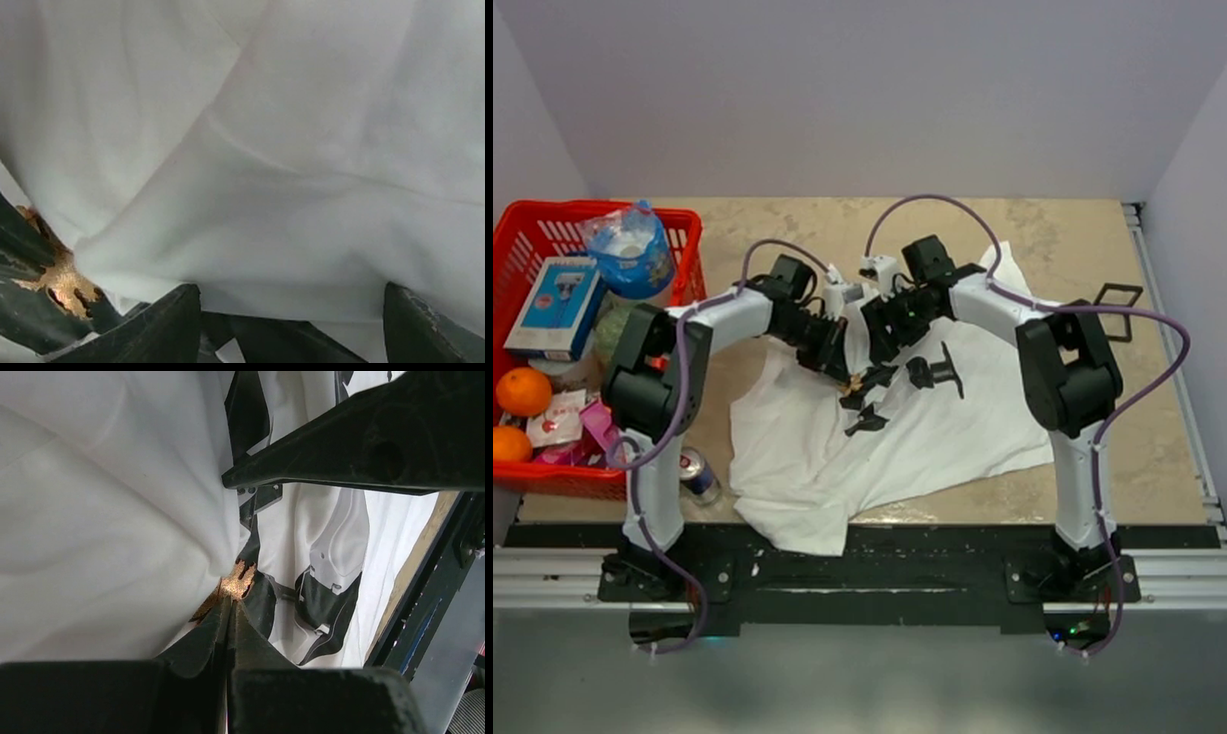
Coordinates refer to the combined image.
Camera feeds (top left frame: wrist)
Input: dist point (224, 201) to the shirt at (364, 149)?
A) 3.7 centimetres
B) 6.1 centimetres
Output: A)
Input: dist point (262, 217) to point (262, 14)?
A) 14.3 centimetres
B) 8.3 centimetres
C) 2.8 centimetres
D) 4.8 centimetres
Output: D)
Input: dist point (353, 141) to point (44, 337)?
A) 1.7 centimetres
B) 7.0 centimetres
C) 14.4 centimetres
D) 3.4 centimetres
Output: C)
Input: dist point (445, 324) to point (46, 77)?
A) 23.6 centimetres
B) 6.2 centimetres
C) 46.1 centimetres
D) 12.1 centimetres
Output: D)
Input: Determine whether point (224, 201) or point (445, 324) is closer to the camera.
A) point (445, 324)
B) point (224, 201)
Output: A)
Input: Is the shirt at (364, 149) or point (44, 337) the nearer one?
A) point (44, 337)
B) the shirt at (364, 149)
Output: B)
